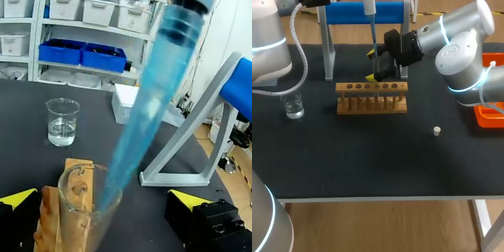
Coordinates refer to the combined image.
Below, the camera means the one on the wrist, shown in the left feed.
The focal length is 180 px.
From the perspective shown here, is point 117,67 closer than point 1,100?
No

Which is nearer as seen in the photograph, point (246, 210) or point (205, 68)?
point (246, 210)

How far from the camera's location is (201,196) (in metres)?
0.332

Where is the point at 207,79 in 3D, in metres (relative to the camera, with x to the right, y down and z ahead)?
(1.259, -0.703, 2.496)

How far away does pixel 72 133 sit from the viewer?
0.354 m

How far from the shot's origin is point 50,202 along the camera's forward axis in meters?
0.223

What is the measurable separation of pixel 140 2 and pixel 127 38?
2.703 ft

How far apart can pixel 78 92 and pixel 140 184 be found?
1.293 ft

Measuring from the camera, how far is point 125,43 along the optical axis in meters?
2.072

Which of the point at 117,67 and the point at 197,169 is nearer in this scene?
the point at 197,169

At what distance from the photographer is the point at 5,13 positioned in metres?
1.226

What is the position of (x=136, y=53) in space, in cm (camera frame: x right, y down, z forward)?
(15.1, -91.0, 215.5)

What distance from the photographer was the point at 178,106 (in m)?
2.627

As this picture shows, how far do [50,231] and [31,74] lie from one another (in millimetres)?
1798

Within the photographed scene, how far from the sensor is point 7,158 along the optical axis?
282 millimetres

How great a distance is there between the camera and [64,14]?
1.327 meters

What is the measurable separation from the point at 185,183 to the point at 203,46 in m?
2.447
